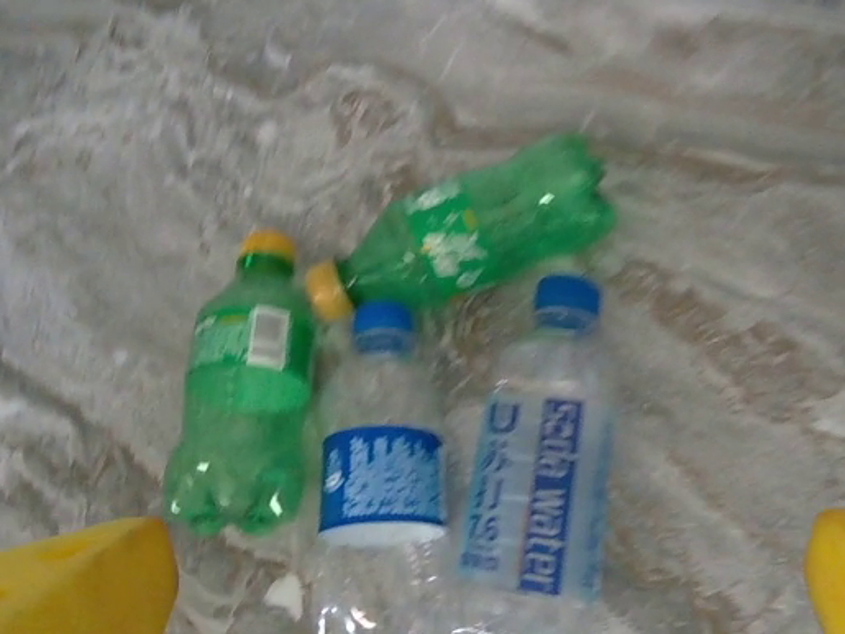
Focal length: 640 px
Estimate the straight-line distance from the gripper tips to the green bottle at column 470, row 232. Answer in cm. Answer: 22.3 cm.
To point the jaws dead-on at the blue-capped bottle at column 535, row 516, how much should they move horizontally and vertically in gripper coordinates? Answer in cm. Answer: Right 1.9 cm, down 10.9 cm.
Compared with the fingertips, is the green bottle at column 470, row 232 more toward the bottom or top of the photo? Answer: Top.
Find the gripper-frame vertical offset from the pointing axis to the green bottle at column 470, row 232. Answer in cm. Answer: Down 2.8 cm.
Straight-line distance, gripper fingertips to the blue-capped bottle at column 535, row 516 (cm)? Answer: 16.3 cm.
